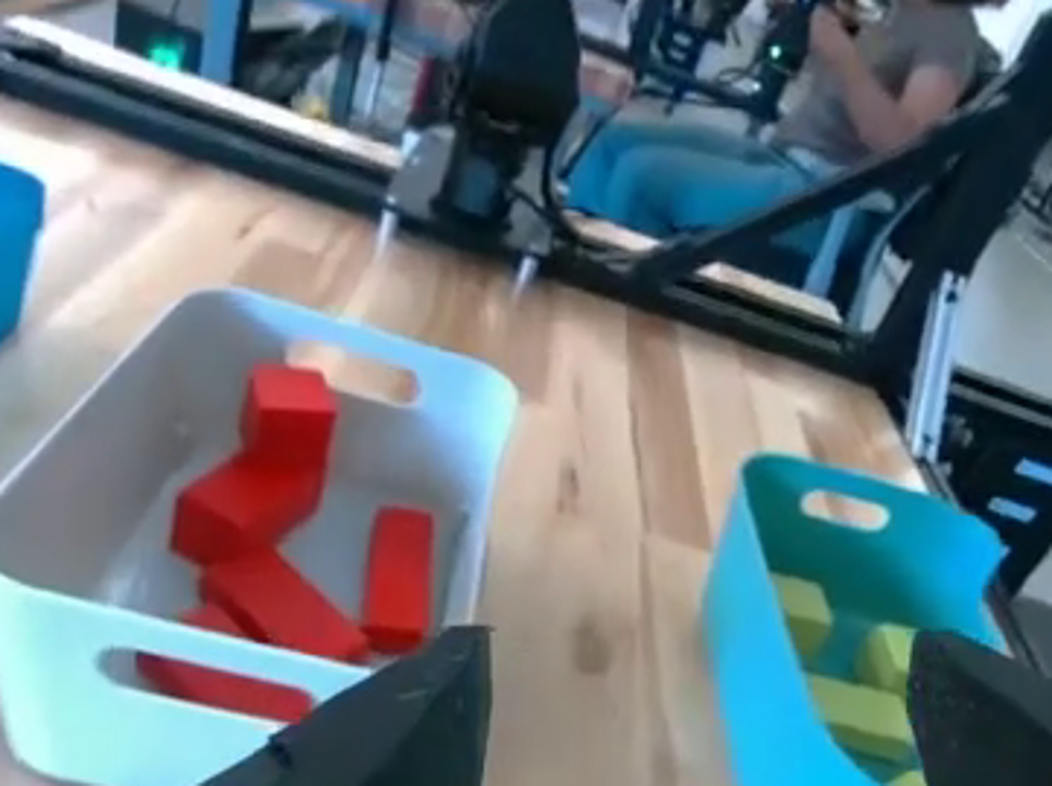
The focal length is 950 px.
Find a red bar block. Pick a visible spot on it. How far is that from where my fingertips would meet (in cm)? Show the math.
Where the fingertips would meet: pixel (720, 677), depth ≈ 11.0 cm
Red bar block: pixel (287, 426), depth ≈ 36.6 cm
Forward = object depth - fingertip depth = 36.6 - 11.0 = 25.6 cm
Right of the fingertips ≈ -14.4 cm
Down from the fingertips ≈ -5.3 cm
Distance = √(forward² + right² + down²) = √(25.6² + (-14.4)² + (-5.3)²) = 29.8 cm
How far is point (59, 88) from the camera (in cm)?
64.6
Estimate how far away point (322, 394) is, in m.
0.373
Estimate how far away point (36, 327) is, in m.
0.451
